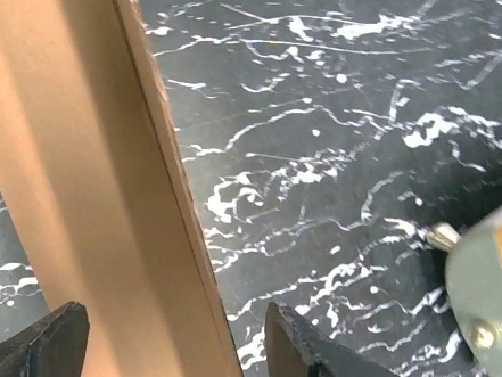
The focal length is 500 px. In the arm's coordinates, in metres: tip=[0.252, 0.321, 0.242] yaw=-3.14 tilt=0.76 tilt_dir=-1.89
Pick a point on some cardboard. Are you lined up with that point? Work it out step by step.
Cardboard: pixel (42, 38)
Spot straight below the gripper: (144, 283)
Offset right in the picture ≈ -0.034 m
Offset up in the picture ≈ 0.086 m
Picture right, in the arm's axes = (cos(yaw), sin(yaw)) = (cos(-3.14), sin(-3.14)) = (-1.000, -0.002)
Picture up, in the arm's axes = (-sin(yaw), cos(yaw)) = (0.002, -1.000)
Move = offset right × picture right + offset up × picture up = -0.034 × (-1.000, -0.002) + 0.086 × (0.002, -1.000) = (0.034, -0.086) m
Target = tip + move = (0.252, 0.321) + (0.034, -0.086) = (0.286, 0.235) m
Length of the move = √(0.034² + (-0.086)²) = 0.092 m
Lined up (within 0.02 m)? 0.092 ≥ 0.02, so no
